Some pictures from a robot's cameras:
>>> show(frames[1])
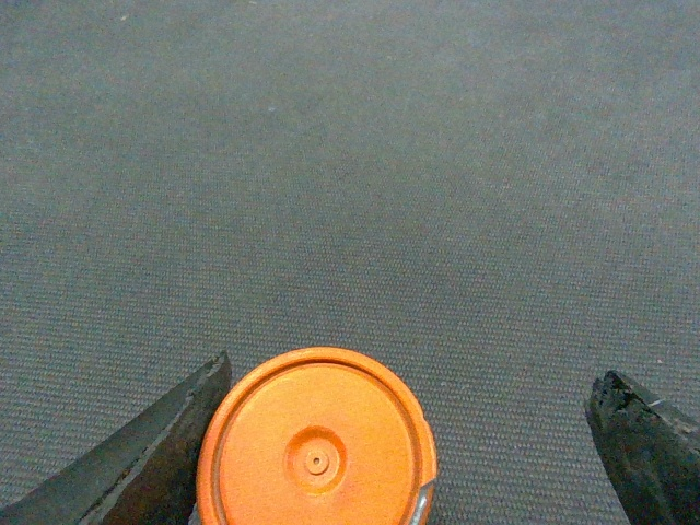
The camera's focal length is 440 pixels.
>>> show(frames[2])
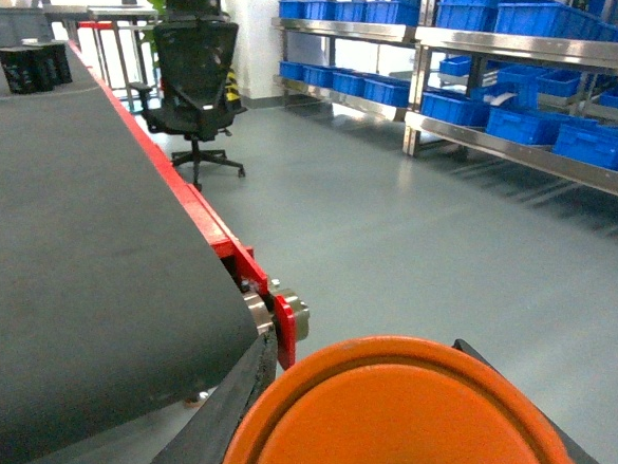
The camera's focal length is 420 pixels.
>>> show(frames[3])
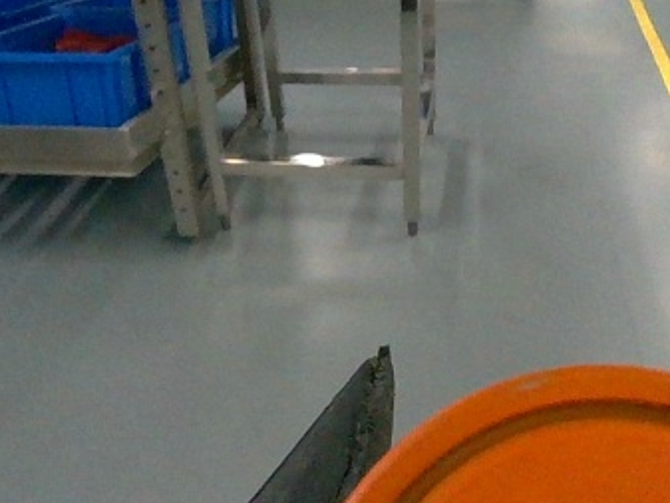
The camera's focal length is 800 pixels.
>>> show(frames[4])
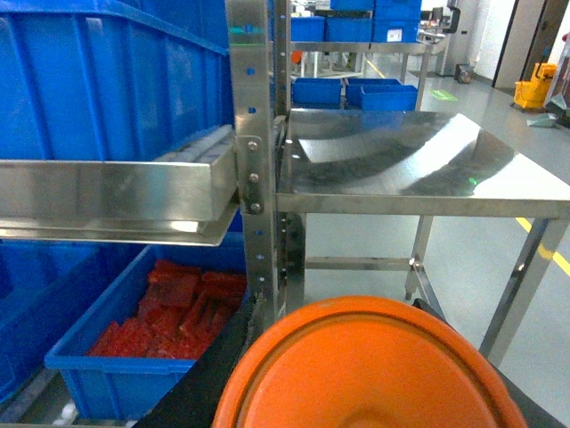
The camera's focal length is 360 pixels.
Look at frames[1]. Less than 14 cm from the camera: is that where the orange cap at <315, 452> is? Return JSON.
{"answer": true}
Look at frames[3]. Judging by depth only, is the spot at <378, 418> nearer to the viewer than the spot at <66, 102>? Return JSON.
{"answer": true}
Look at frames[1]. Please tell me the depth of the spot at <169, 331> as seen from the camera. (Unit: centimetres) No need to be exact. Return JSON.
{"answer_cm": 19}
